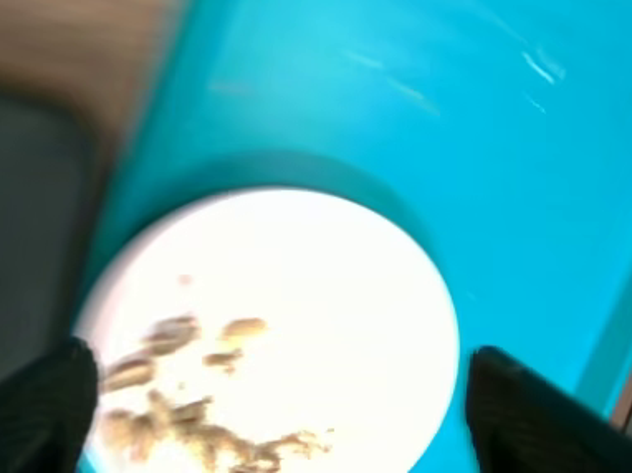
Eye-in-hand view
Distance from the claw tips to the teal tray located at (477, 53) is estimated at 22 centimeters.
